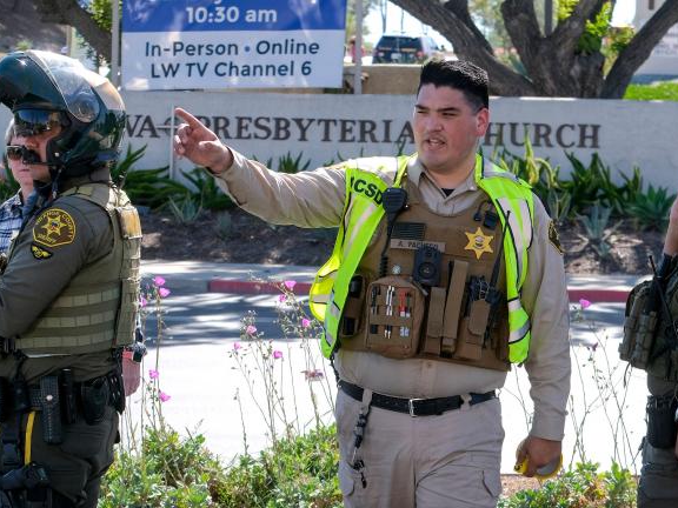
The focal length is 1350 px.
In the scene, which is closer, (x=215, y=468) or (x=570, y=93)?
(x=215, y=468)

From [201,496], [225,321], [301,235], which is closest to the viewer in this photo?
[201,496]

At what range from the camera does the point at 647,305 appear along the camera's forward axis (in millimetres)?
4161

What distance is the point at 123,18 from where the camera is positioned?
19.7 metres

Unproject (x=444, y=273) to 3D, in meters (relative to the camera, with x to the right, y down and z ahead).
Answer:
(0.30, 0.05, 3.80)

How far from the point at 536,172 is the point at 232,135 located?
4.49 meters

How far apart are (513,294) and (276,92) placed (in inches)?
644

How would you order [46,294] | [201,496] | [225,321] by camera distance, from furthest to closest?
[225,321], [201,496], [46,294]

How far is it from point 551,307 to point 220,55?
15654 millimetres

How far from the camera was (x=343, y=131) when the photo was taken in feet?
60.7

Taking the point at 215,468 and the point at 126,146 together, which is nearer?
the point at 215,468

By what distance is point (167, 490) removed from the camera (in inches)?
211

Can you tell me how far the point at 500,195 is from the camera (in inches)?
153

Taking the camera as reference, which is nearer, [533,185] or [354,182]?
[354,182]

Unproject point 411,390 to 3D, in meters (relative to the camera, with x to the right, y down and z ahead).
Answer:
(0.20, 0.39, 3.80)

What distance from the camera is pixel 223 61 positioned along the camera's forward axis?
750 inches

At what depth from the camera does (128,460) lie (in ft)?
17.9

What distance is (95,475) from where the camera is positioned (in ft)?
13.4

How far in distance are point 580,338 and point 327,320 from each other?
744 cm

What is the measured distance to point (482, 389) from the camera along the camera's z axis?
3.86 meters

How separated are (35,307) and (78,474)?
20.4 inches

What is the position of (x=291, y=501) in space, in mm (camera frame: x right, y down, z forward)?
(-189, 985, 5362)

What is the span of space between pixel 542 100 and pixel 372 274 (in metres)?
14.3
